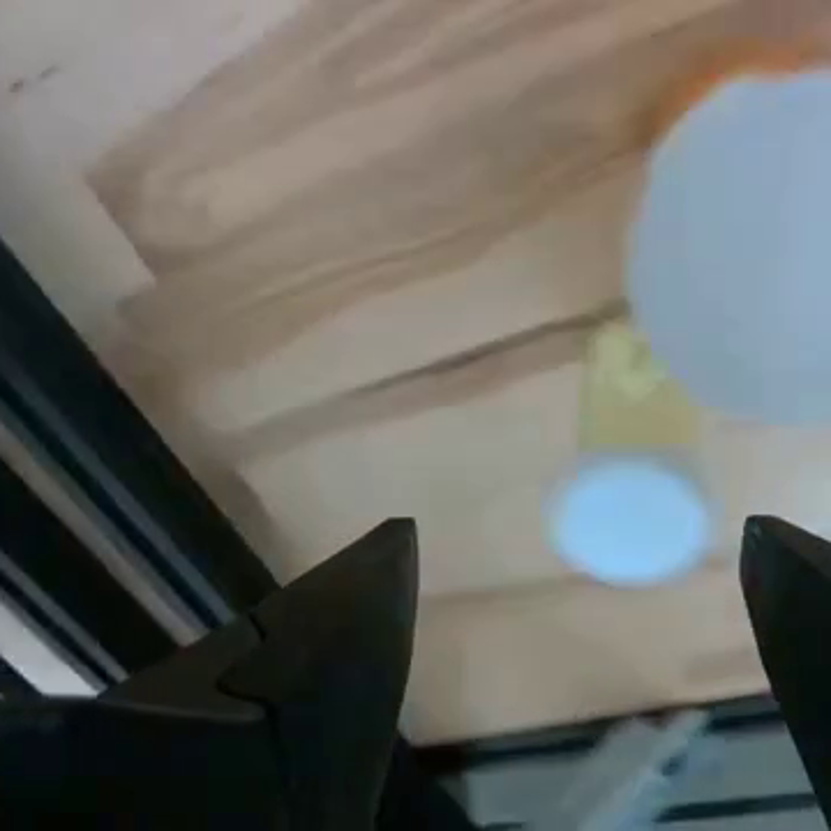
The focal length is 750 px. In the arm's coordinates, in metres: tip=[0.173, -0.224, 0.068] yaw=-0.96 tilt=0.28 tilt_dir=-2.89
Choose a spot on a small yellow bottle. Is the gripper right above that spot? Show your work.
Small yellow bottle: at (631, 513)
Spot straight below the gripper: (582, 487)
Gap right in the picture ≈ 0.008 m
Gap up in the picture ≈ -0.003 m
Picture right, in the arm's axes = (cos(yaw), sin(yaw)) = (cos(-0.96), sin(-0.96)) = (0.574, -0.819)
Picture up, in the arm's axes = (-sin(yaw), cos(yaw)) = (0.819, 0.574)
Move = gap right · picture right + gap up · picture up = 0.008 · (0.574, -0.819) + (-0.003) · (0.819, 0.574) = (0.002, -0.008) m
New position = tip + move = (0.173, -0.224) + (0.002, -0.008) = (0.175, -0.232) m
Length of the move = √(0.002² + (-0.008)²) = 0.008 m
Lined up (within 0.02 m)? 0.008 < 0.02, so yes
